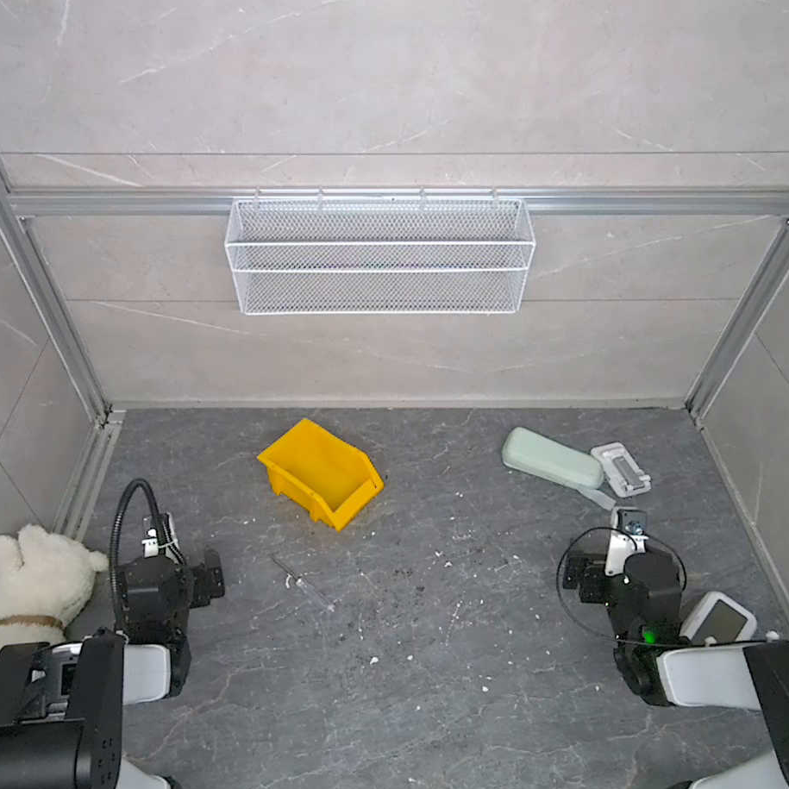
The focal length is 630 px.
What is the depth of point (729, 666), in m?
0.578
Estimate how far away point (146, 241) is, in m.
1.007
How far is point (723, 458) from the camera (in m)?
1.218
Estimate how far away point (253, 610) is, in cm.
95.6
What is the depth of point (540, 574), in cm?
100.1
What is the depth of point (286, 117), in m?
0.854
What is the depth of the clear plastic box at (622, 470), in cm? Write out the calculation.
Edges: (605, 443), (640, 496)
True span ~ 11.2 cm
Span in the image = sqrt((640 - 605)**2 + (496 - 443)**2) = 64 px
Depth = focal length * true span / span in the image = 630 * 11.2 / 64 = 110.2 cm
